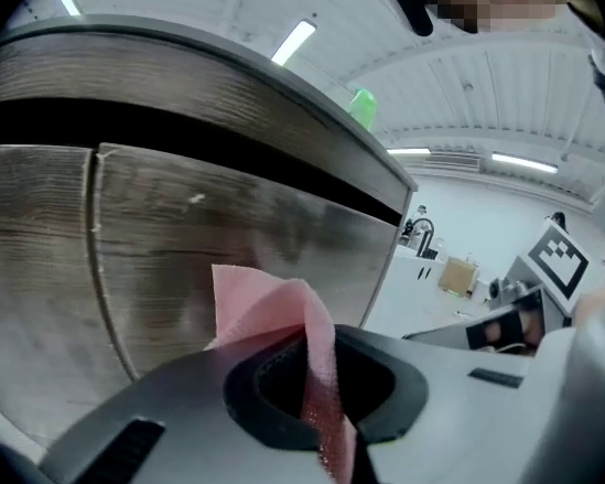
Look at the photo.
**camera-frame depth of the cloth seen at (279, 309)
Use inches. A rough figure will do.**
4in.

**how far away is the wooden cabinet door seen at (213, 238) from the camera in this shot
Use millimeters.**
117mm.

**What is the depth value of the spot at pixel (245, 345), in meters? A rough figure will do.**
0.07m.

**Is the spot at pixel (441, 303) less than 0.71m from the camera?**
No.

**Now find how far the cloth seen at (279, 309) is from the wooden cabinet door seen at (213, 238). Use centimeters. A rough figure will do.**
7cm.

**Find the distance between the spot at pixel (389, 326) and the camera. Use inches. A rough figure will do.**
42in.

